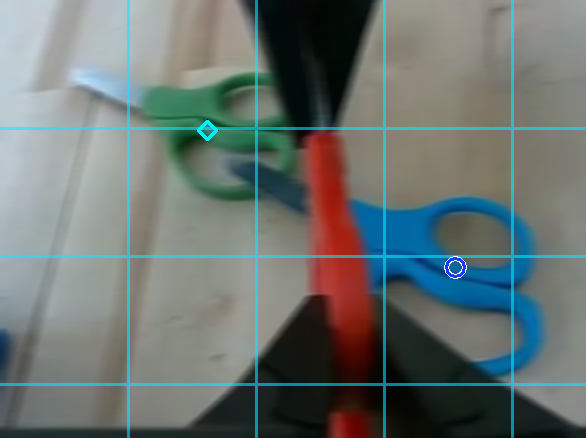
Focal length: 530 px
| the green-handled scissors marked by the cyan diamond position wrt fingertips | 4.7 centimeters left, 1.8 centimeters up, 11.9 centimeters forward. |
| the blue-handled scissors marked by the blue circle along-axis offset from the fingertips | 5.4 centimeters. |
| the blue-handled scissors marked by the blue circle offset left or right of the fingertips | 3.9 centimeters right. |
